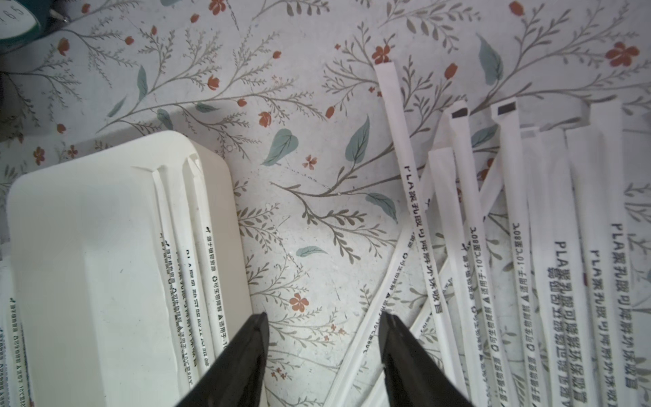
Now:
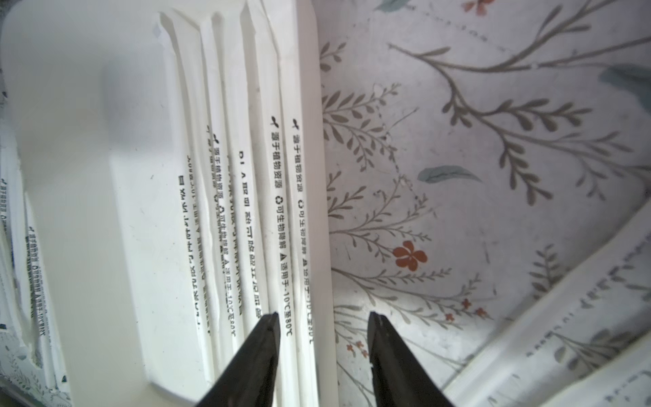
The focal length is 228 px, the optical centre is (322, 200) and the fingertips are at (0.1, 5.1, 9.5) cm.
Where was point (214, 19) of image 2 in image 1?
[160, 169]
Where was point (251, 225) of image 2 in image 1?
[197, 298]
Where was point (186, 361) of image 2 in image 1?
out of view
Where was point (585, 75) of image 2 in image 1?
[360, 197]
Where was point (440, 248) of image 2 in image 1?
[314, 295]
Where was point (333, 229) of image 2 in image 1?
[252, 292]
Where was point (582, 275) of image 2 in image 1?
[378, 300]
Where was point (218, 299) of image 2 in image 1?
[176, 357]
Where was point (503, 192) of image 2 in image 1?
[338, 258]
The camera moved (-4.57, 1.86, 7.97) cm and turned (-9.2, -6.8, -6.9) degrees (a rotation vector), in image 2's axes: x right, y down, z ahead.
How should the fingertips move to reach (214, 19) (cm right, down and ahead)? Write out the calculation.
Same point in image 1: (160, 169)
Lens distortion: small
With the camera's turn undone = (160, 169) rotated by (9.2, 6.8, 6.9) degrees = (199, 117)
Disparity in y = 117 - 19 = 98 px
Pixels from centre = 117 - 200 = -83 px
Depth = (focal length * move down - pixels from centre * move ahead) / disparity = (228 * 1.86 - (-83) * 7.97) / 98 = (424.08 - (-661.51)) / 98 = 1085.59 / 98 = 11.1 cm
Right of the camera: about -5.3 cm
Down from the camera: about -8.2 cm
From the fingertips = (right, down, depth) - fingertips = (-5.3, -8.2, 11.1) - (0.1, 5.1, 9.5) = (-5.4, -13.3, 1.6) cm
Between the fingers? no
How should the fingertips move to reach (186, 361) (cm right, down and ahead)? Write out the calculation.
Same point in image 1: out of view, so can't triangulate
Depth by eye: about 17.1 cm
Right of the camera: about -10.2 cm
Down from the camera: about 11.3 cm
From the fingertips = (right, down, depth) - fingertips = (-10.2, 11.3, 17.1) - (0.1, 5.1, 9.5) = (-10.3, 6.2, 7.6) cm
Between the fingers? no
